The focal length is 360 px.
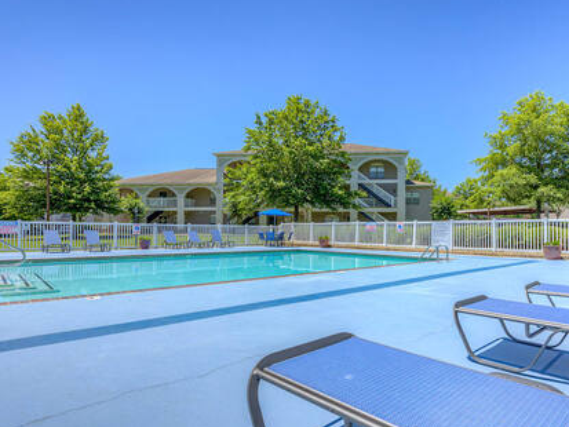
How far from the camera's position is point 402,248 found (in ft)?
51.6

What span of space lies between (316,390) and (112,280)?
28.1 ft

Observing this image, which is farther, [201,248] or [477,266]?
[201,248]

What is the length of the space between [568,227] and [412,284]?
334 inches

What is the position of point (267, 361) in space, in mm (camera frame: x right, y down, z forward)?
(-60, 625, 1514)

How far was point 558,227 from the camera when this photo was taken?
1094cm

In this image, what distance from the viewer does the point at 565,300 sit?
4.38m

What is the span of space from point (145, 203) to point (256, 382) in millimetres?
40033

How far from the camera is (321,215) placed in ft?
112

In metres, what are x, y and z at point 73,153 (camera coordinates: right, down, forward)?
(-14.27, -4.09, 26.91)

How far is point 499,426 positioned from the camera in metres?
1.01

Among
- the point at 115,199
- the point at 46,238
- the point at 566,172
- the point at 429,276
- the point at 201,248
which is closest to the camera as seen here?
the point at 429,276

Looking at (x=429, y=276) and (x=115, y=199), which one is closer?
(x=429, y=276)

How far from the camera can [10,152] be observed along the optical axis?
25.8 m

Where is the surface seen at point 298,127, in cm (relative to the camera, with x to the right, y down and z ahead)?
(113, -594, 2511)

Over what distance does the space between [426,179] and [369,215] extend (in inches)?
1071

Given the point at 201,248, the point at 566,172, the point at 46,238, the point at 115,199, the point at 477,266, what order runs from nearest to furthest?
1. the point at 477,266
2. the point at 46,238
3. the point at 201,248
4. the point at 566,172
5. the point at 115,199

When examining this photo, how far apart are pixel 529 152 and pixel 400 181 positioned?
35.1 ft

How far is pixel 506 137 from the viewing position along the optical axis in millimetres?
23872

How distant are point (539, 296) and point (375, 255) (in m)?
9.93

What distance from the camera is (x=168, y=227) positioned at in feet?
67.8

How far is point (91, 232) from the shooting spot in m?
15.8
